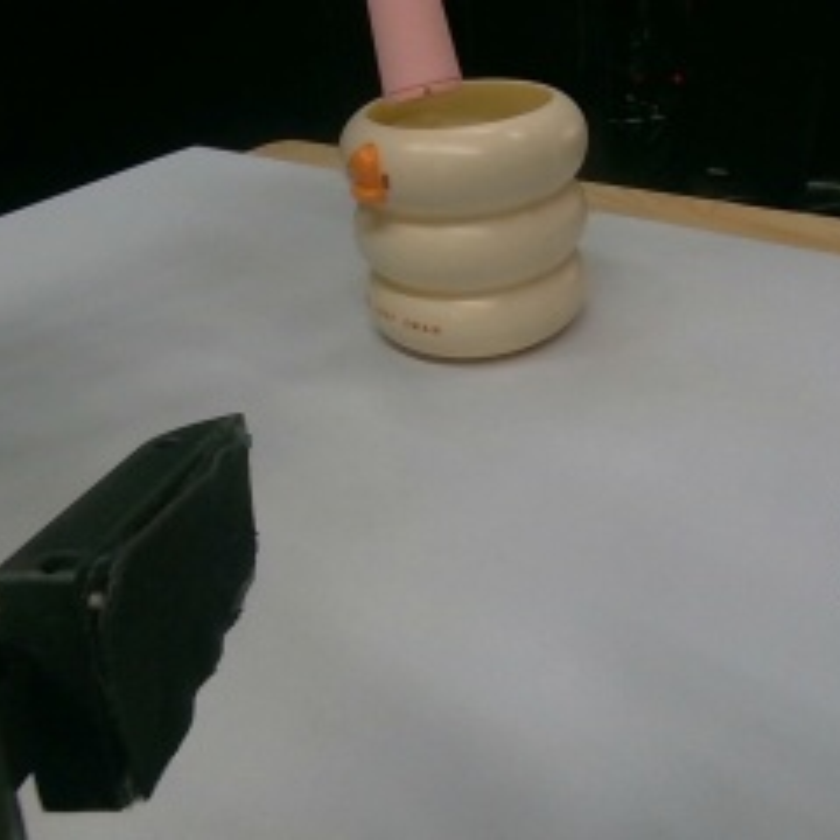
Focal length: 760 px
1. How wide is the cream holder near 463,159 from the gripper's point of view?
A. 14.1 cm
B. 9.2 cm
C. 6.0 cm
B
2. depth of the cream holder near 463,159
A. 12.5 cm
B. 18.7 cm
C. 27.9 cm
C
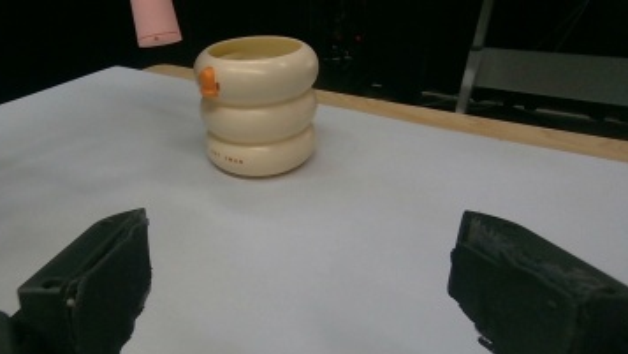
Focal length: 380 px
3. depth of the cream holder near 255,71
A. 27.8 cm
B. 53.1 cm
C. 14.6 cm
A
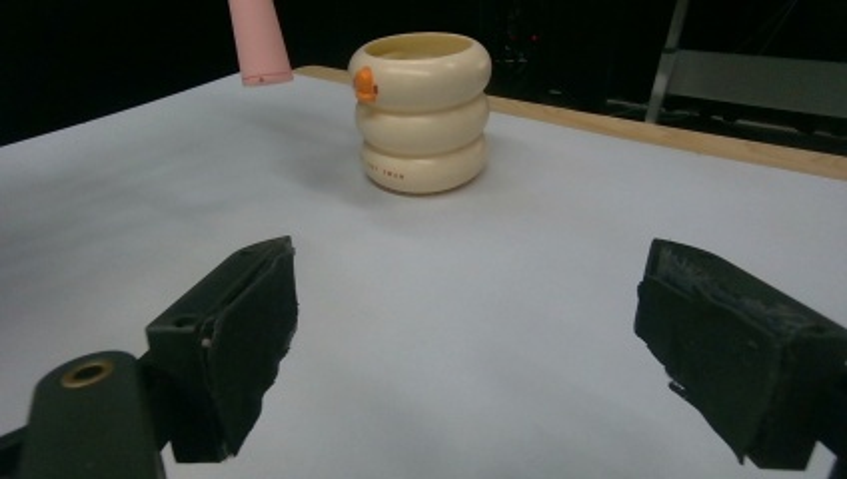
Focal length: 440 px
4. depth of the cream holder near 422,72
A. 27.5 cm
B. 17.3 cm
A
